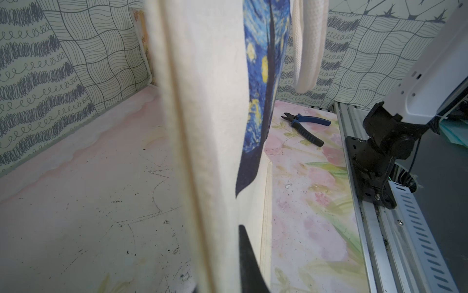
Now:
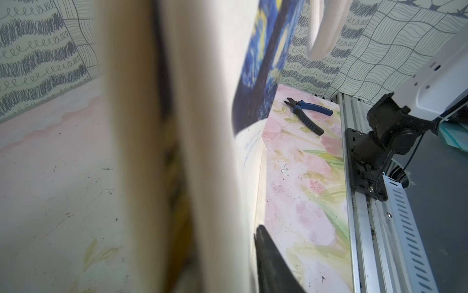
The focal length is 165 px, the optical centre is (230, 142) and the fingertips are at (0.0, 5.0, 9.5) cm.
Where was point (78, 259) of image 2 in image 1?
out of view
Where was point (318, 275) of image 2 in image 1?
out of view
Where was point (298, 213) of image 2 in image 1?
[307, 229]
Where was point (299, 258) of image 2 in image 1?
[312, 277]
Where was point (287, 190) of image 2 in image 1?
[293, 205]
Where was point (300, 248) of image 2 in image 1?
[312, 266]
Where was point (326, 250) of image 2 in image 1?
[339, 266]
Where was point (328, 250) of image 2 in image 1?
[341, 266]
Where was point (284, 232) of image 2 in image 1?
[294, 250]
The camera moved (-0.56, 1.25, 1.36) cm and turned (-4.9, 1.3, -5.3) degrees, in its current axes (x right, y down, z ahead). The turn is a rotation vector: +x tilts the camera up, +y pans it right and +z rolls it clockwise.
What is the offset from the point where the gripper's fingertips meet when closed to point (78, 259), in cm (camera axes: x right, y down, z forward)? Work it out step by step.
Match in image 1: out of view, so can't triangulate
Estimated depth ≈ 22.2 cm
Right of the camera ≈ -20.6 cm
Down from the camera ≈ 14.9 cm
From the fingertips = (right, down, depth) - fingertips = (-20.6, 14.9, 22.2) - (0.0, 5.0, 9.5) = (-20.6, 9.9, 12.7) cm
Between the fingers? no
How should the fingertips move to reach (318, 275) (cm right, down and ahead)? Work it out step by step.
Match in image 1: out of view, so can't triangulate
Estimated depth ≈ 25.0 cm
Right of the camera ≈ 13.4 cm
Down from the camera ≈ 19.0 cm
From the fingertips = (right, down, depth) - fingertips = (13.4, 19.0, 25.0) - (0.0, 5.0, 9.5) = (13.4, 14.0, 15.5) cm
Between the fingers? no
